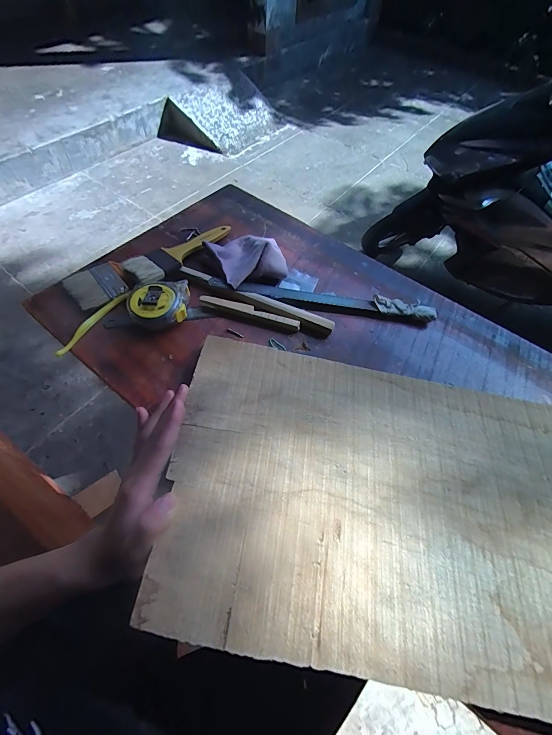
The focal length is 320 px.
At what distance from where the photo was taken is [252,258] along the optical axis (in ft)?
1.463

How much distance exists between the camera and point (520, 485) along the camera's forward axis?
31.7cm

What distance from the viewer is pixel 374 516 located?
0.974ft

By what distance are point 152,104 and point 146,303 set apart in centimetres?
250.9

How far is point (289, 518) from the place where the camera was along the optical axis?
0.961 feet

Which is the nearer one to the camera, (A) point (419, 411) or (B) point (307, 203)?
(A) point (419, 411)

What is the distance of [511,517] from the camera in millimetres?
301

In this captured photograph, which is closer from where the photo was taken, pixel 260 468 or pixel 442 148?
pixel 260 468

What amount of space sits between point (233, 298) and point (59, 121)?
251.2 cm

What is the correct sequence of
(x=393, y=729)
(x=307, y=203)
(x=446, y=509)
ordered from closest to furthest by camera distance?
(x=446, y=509) < (x=393, y=729) < (x=307, y=203)

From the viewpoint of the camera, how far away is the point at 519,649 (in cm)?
25.2

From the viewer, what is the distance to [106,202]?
190.3 centimetres

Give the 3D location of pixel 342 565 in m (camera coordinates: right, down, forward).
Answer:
(0.057, 0.169, 0.276)

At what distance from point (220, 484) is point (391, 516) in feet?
0.530

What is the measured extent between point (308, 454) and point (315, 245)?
346 mm

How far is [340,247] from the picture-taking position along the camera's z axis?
513 mm

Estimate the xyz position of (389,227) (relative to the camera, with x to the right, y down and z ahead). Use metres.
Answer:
(0.541, -0.667, 1.540)

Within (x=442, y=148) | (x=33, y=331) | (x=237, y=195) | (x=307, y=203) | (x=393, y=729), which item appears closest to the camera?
(x=237, y=195)

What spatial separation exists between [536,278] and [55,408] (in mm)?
2049

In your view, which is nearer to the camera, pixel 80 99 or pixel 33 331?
pixel 33 331

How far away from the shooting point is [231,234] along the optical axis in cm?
51.7

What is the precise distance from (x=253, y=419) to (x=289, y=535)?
4.45 inches

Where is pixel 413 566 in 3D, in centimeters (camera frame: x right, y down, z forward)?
(11.7, 17.1, 27.7)
